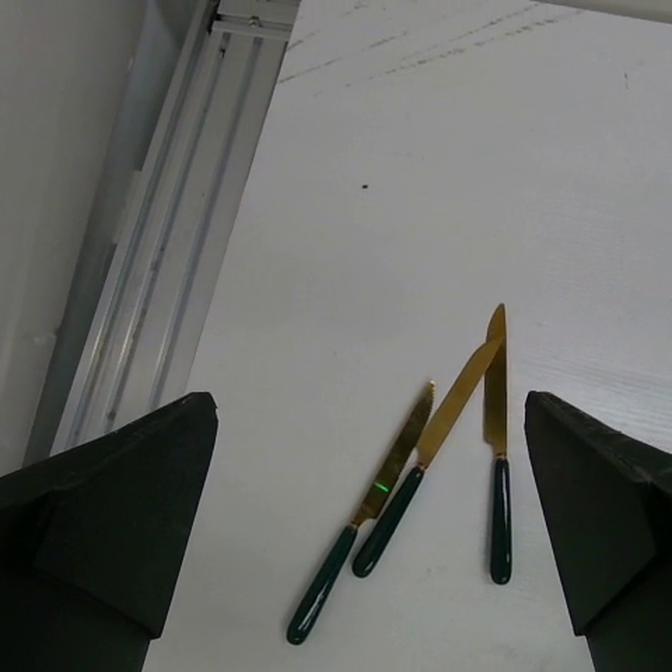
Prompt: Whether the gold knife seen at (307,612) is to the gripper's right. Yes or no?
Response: no

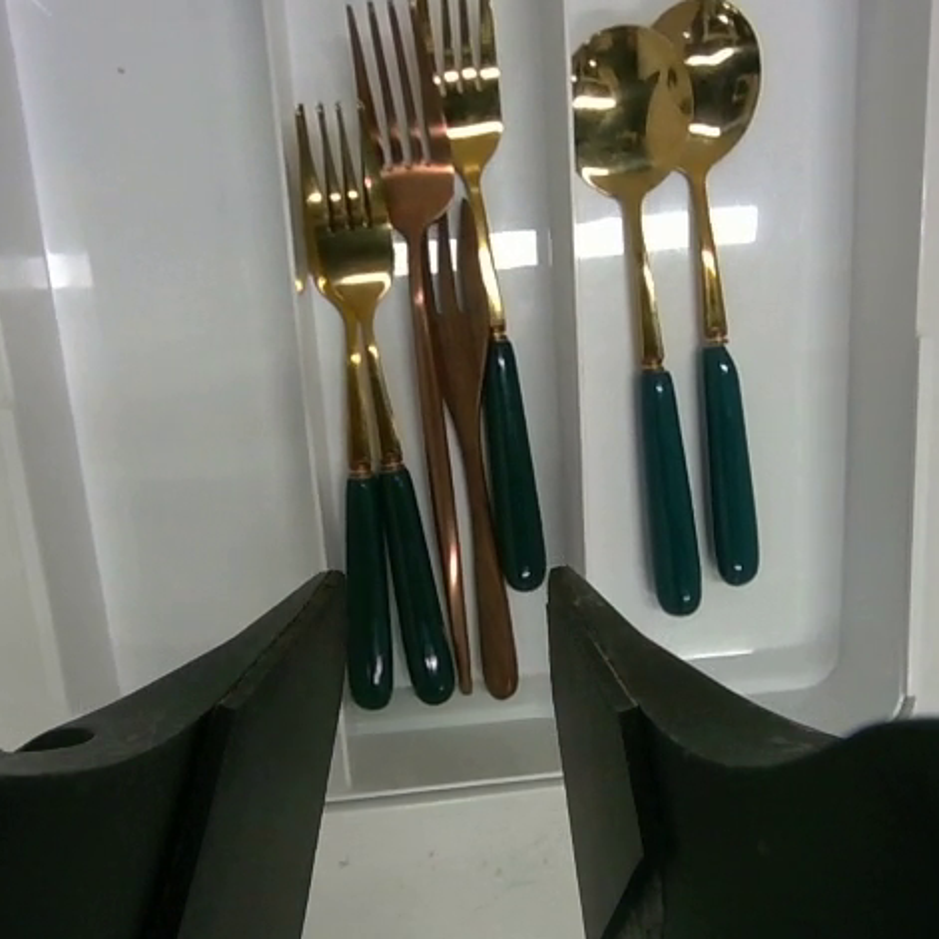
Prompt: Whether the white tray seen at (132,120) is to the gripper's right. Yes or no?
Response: no

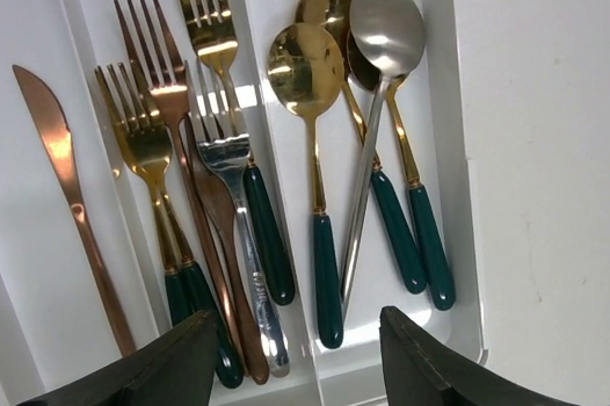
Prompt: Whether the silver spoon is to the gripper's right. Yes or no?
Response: yes

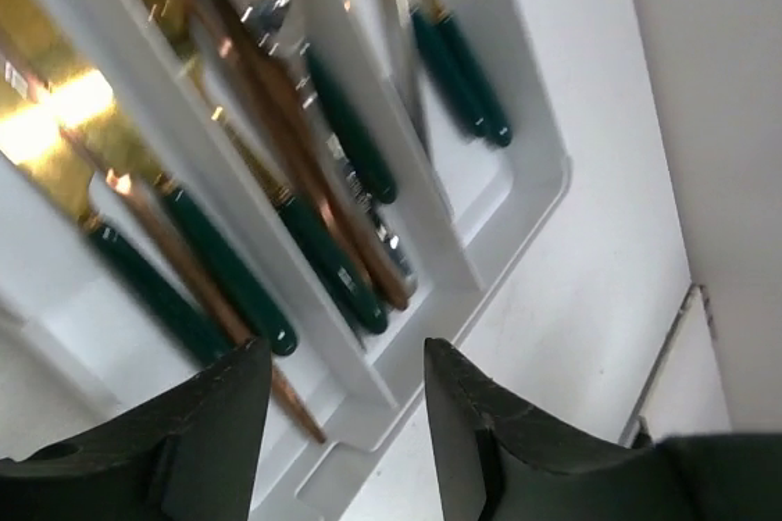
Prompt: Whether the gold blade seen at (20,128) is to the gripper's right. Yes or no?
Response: no

